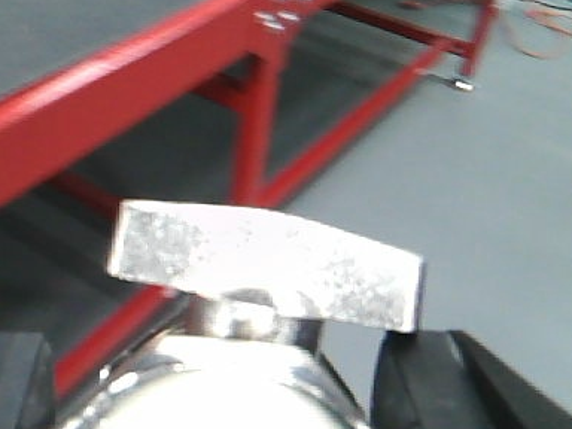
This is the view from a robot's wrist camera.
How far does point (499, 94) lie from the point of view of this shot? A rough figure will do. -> 239 cm or so.
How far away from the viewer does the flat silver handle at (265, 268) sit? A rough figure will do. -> Somewhere near 12 cm.
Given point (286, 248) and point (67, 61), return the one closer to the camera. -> Point (286, 248) is in front.
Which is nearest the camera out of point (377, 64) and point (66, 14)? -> point (66, 14)
